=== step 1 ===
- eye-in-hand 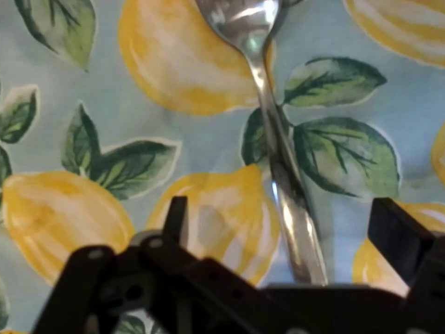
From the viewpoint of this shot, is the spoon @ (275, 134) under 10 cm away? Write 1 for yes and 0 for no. 0
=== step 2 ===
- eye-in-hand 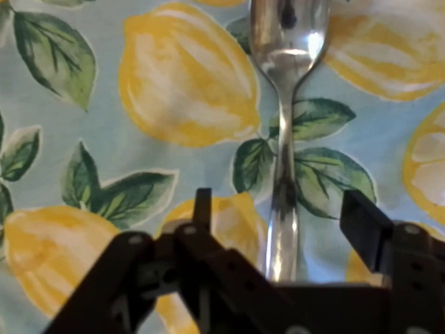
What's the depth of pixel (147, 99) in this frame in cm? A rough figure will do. About 18 cm
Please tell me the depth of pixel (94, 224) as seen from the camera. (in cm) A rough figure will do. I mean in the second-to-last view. About 18 cm
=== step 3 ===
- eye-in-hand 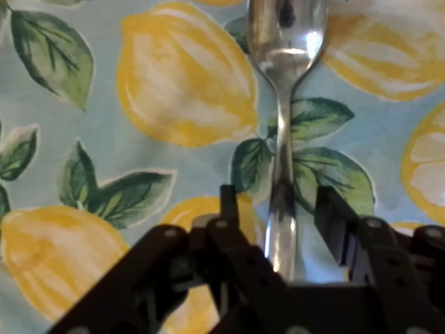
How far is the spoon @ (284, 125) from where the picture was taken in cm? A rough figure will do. About 17 cm
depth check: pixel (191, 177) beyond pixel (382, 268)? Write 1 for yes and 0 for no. 1
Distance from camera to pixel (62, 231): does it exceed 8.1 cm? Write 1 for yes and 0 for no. 1
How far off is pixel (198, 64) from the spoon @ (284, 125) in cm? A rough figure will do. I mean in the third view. About 5 cm
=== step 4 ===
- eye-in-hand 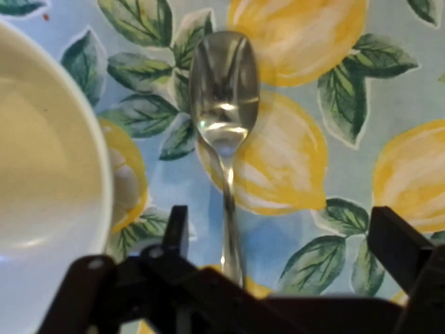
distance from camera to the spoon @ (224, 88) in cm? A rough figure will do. About 18 cm
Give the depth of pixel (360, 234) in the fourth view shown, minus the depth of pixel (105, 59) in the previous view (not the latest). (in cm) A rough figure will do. 3 cm
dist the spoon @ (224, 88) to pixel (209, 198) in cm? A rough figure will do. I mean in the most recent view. About 6 cm
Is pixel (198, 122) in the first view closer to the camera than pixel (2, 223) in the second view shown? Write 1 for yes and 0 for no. 1
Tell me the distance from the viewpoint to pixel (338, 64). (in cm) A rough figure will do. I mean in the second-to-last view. About 17 cm
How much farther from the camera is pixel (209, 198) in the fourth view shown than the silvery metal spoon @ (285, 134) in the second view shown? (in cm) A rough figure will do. 3 cm
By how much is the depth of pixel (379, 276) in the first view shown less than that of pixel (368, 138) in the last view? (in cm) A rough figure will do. 3 cm
